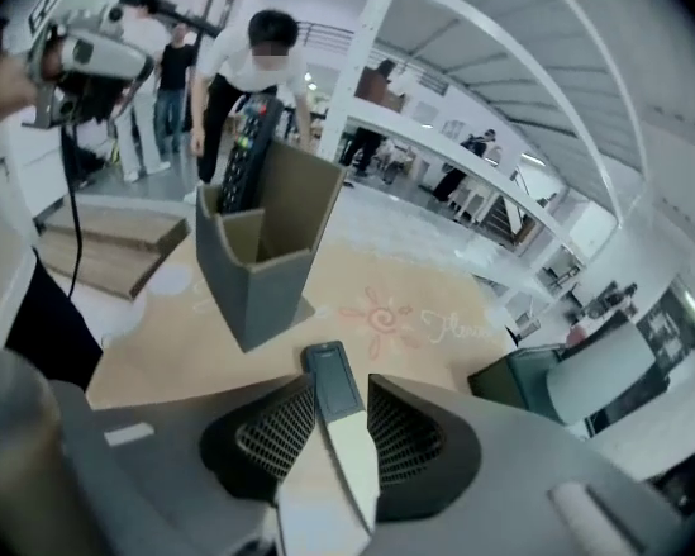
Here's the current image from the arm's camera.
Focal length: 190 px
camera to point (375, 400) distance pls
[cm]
It's about 9.8 cm away.
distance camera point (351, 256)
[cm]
Approximately 34.2 cm.
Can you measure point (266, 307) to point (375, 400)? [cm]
I'd say 10.5 cm.
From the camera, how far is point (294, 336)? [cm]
I'd say 19.8 cm.
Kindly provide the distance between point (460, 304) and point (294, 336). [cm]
That's roughly 30.5 cm.
